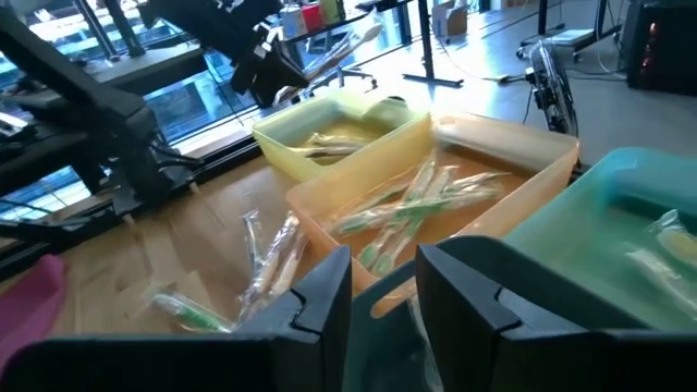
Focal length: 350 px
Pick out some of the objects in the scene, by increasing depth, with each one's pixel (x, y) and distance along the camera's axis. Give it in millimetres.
1. plastic wrapped toothbrush: [656, 269], 266 mm
2. teal plastic bin: [594, 234], 318 mm
3. plastic wrapped toothbrush: [383, 265], 333 mm
4. plastic wrapped toothbrush: [263, 279], 344 mm
5. plastic wrapped toothbrush: [188, 315], 351 mm
6. plastic wrapped toothbrush: [288, 272], 359 mm
7. plastic wrapped toothbrush: [378, 217], 374 mm
8. yellow plastic bin: [541, 162], 392 mm
9. plastic wrapped toothbrush: [457, 185], 413 mm
10. plastic wrapped toothbrush: [417, 188], 417 mm
11. plastic wrapped toothbrush: [252, 227], 456 mm
12. plastic wrapped toothbrush: [316, 151], 574 mm
13. plastic wrapped toothbrush: [320, 139], 602 mm
14. yellow plastic bin: [291, 126], 639 mm
15. black electric fan: [552, 95], 1679 mm

